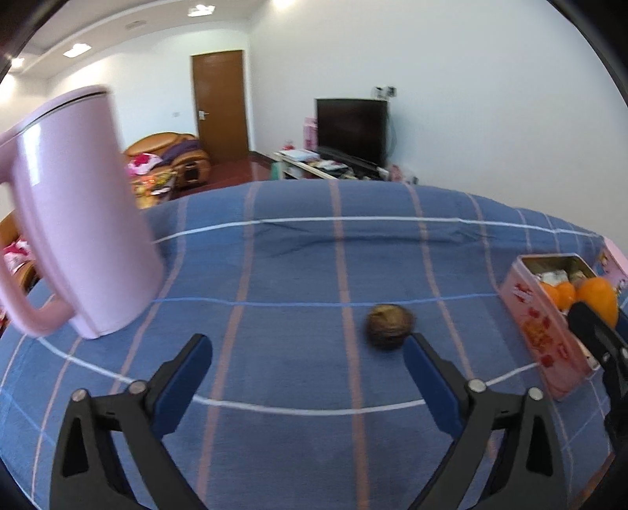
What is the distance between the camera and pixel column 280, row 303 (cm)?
About 20.2cm
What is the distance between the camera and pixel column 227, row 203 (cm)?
About 25.0cm
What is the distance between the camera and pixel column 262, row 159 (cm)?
About 349.4cm
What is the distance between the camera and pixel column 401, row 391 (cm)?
About 13.7cm
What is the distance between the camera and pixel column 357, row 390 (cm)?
About 14.1cm
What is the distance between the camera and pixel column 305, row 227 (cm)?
About 23.7cm
